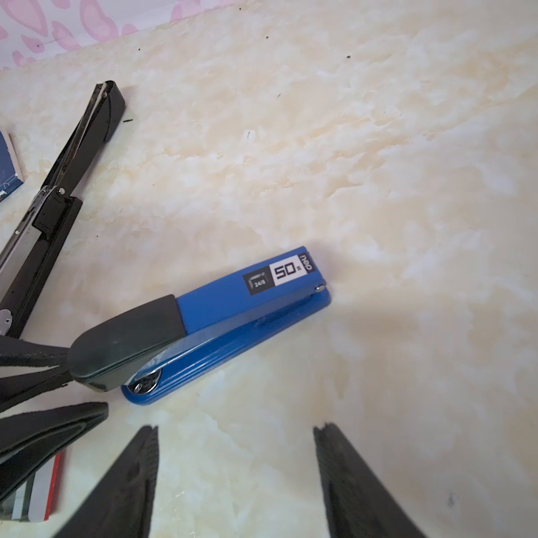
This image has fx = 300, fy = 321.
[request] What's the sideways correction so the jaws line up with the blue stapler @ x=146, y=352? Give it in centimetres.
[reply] left: 4.4
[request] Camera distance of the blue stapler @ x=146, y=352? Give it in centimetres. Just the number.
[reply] 15.4
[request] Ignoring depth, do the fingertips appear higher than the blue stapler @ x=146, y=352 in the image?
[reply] no
